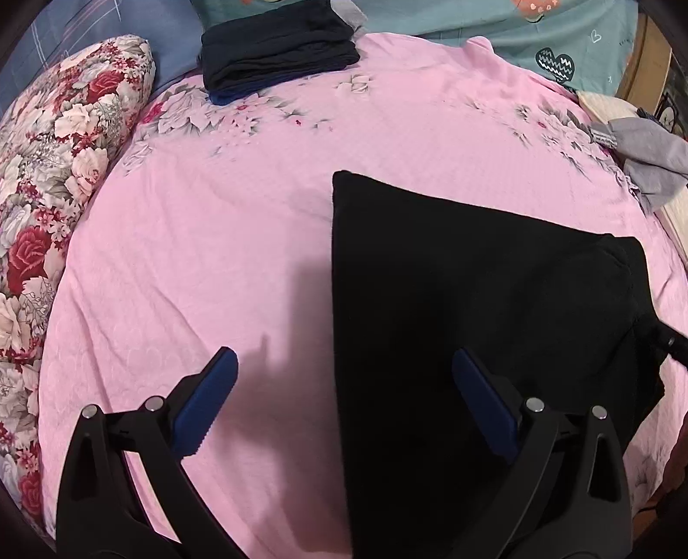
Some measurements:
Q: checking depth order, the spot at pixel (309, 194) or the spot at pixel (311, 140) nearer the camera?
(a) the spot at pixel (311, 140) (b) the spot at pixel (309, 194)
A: b
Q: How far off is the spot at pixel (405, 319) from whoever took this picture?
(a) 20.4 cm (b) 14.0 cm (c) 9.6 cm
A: b
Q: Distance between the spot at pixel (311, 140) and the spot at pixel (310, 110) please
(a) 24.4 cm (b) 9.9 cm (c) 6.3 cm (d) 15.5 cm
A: c
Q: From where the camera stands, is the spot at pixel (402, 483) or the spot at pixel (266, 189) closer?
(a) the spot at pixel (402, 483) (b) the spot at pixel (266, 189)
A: a
